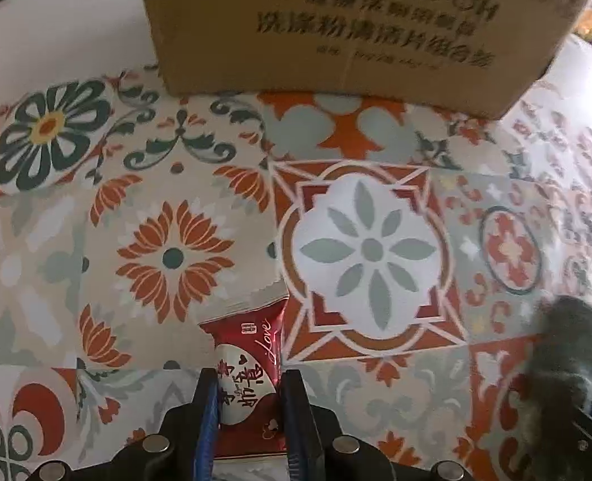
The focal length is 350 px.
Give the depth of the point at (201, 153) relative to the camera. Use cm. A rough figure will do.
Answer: About 17 centimetres from the camera.
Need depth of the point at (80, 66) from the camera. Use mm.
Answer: Roughly 199 millimetres from the viewpoint.
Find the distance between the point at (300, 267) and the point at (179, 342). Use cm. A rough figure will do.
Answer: It's about 6 centimetres.
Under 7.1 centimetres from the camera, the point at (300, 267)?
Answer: no
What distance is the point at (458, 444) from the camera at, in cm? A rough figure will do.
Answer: Approximately 13 centimetres.
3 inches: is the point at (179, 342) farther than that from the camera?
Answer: yes
